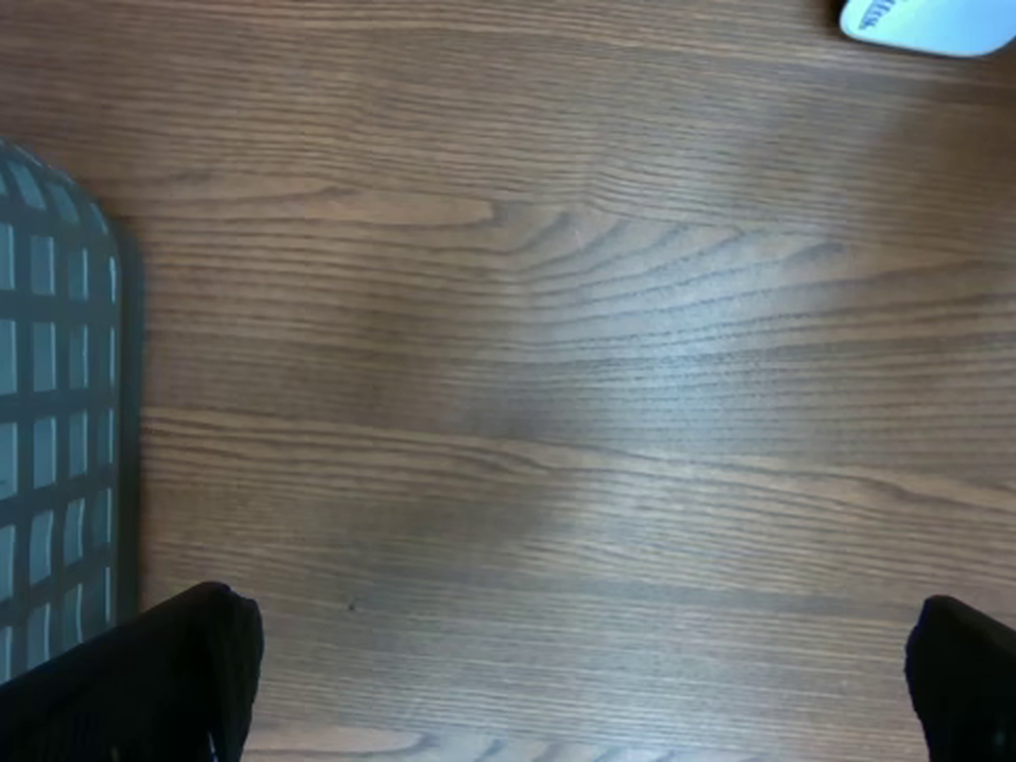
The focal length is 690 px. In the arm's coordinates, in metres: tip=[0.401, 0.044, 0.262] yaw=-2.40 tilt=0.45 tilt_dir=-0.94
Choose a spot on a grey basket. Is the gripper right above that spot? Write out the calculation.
Grey basket: pixel (17, 390)
Where the gripper would land: (548, 441)
Error right in the picture ≈ -0.188 m
Error up in the picture ≈ 0.027 m
Picture right, in the arm's axes = (cos(yaw), sin(yaw)) = (cos(-2.40), sin(-2.40)) = (-0.737, -0.675)
Picture up, in the arm's axes = (-sin(yaw), cos(yaw)) = (0.675, -0.737)
Move = error right × picture right + error up × picture up = -0.188 × (-0.737, -0.675) + 0.027 × (0.675, -0.737) = (0.157, 0.107) m
New position = tip + move = (0.401, 0.044) + (0.157, 0.107) = (0.558, 0.151) m
Length of the move = √(0.157² + 0.107²) = 0.190 m
Lined up (within 0.02 m)? 0.190 ≥ 0.02, so no
